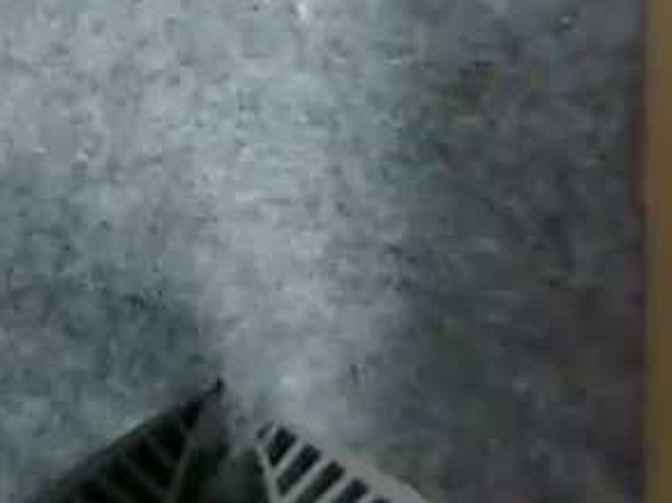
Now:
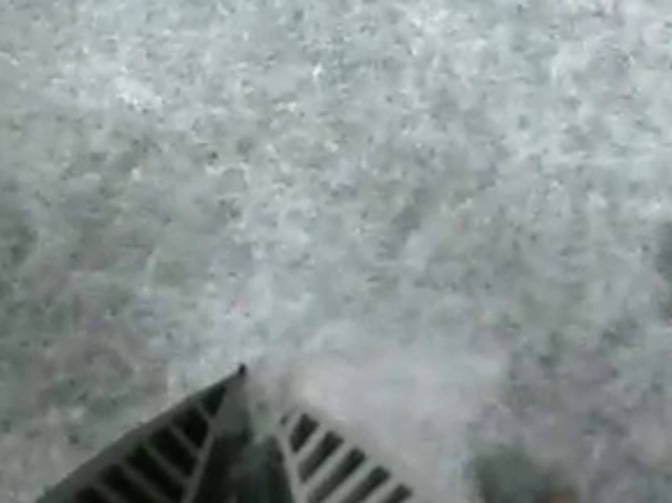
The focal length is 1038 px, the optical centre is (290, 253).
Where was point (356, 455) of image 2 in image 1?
on the gripper
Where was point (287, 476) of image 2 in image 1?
on the gripper
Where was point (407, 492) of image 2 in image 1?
on the gripper
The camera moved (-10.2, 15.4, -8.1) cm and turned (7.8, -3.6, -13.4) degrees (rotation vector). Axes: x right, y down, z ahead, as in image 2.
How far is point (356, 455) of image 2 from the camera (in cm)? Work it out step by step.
In image 1: it moves with the camera, so can't triangulate
Estimated depth ≈ 11.7 cm
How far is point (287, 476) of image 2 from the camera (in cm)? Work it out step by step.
In image 1: it moves with the camera, so can't triangulate
Estimated depth ≈ 11.5 cm
